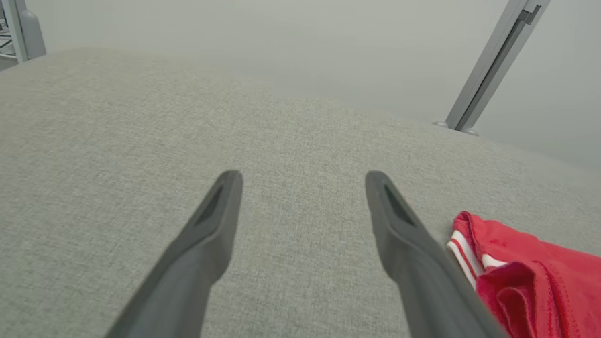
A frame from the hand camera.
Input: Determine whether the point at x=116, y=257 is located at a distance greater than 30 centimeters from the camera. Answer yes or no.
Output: No.
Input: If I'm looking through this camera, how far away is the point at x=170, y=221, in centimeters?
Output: 21.4 centimeters.
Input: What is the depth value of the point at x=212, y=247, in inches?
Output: 3.1 inches.
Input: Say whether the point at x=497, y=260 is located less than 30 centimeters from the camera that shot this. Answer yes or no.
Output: Yes.
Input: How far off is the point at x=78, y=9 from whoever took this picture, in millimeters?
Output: 737 millimeters.
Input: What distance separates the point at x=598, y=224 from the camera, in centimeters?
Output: 29.3 centimeters.
